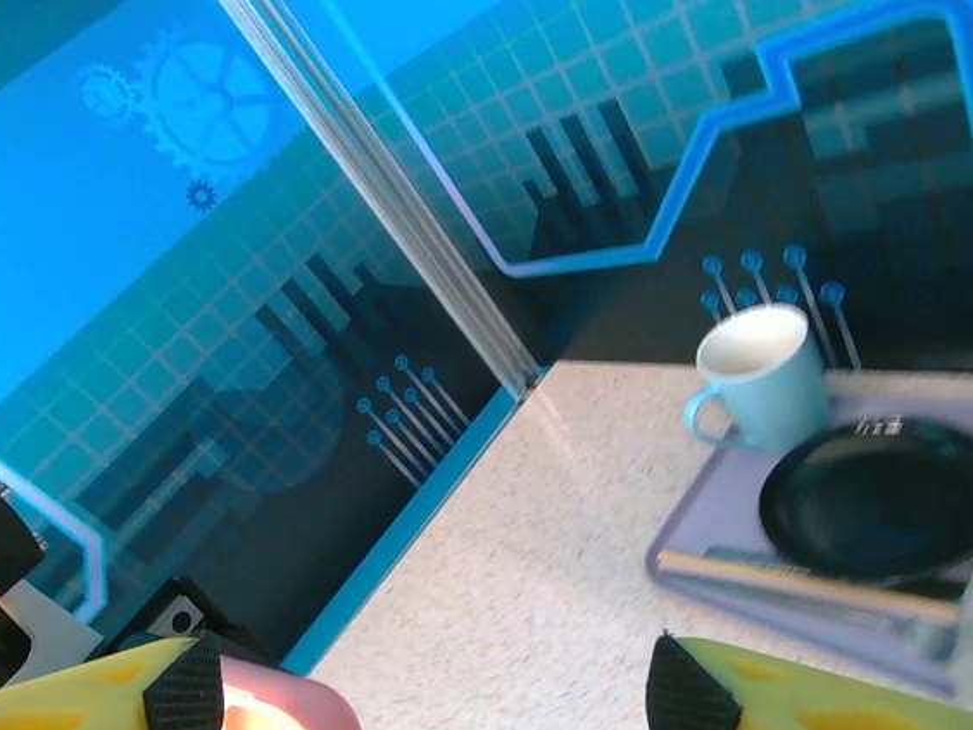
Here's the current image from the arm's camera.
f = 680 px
### width check, the light blue mug at pixel (784, 404) vs 4.2 cm: is it wider
Yes or no?
Yes

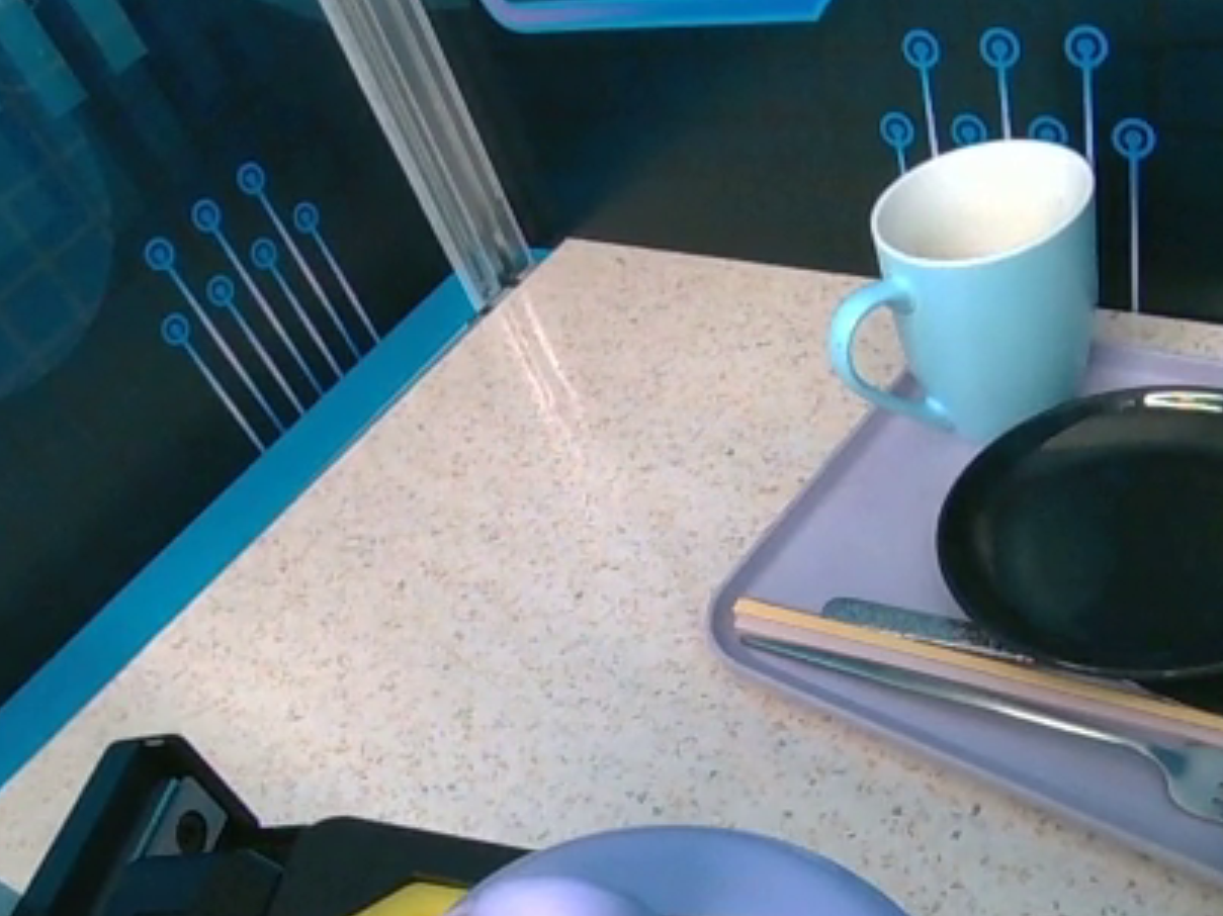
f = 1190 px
### width check, the pale blue cup at pixel (978, 292) vs 7 cm: is it wider
Yes or no?
Yes

